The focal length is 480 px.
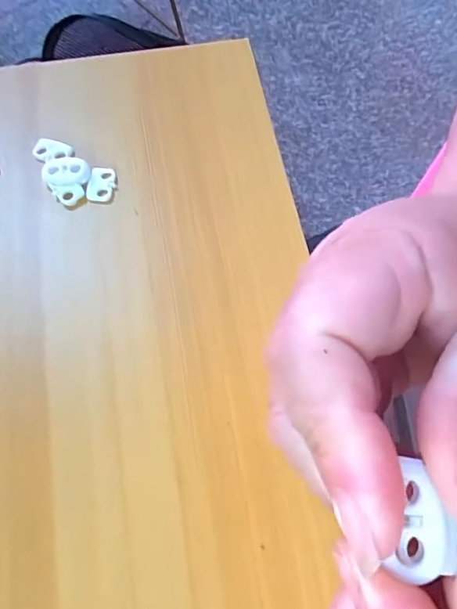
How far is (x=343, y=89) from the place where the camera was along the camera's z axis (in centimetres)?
99.4

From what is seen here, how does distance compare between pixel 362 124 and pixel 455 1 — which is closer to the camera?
pixel 362 124

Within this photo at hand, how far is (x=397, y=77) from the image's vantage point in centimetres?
100.3

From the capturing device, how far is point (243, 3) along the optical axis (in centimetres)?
113.1

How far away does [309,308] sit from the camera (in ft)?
0.312

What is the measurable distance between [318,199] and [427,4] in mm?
616

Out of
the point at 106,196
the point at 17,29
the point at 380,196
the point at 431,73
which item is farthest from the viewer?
the point at 17,29

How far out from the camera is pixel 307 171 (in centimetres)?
90.9

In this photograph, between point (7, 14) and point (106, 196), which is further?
point (7, 14)

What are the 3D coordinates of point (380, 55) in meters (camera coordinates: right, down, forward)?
(0.330, -0.539, 1.032)

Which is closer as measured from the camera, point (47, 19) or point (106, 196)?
point (106, 196)

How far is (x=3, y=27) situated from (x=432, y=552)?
1.360 m

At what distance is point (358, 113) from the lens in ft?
3.185

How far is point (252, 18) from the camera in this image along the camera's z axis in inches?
44.01

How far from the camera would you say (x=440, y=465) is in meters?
0.087

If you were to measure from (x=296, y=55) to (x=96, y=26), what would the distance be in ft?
1.924

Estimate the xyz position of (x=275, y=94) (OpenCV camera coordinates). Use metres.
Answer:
(0.097, -0.439, 0.993)

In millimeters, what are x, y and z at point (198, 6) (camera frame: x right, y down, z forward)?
(-72, -709, 1132)

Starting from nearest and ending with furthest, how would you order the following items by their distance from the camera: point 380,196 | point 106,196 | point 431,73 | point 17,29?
1. point 106,196
2. point 380,196
3. point 431,73
4. point 17,29

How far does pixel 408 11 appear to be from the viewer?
1.091 metres

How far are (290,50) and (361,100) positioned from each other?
0.690ft

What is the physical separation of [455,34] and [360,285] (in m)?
1.231
